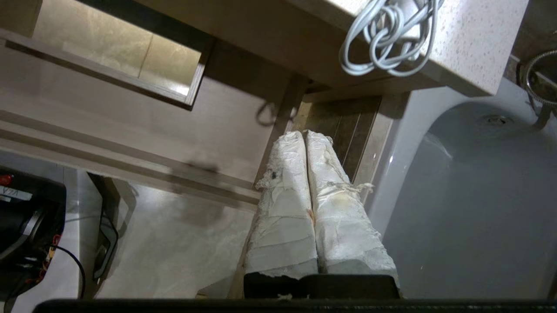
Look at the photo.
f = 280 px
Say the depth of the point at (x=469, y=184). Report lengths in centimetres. about 99.4 centimetres
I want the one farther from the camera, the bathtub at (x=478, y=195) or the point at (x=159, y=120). the bathtub at (x=478, y=195)
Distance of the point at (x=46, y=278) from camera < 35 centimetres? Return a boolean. false
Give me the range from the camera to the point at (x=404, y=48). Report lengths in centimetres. about 28.4 centimetres
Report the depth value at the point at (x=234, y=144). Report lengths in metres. about 0.814 metres
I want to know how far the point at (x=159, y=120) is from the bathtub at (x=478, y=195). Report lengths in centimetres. about 106.3 centimetres
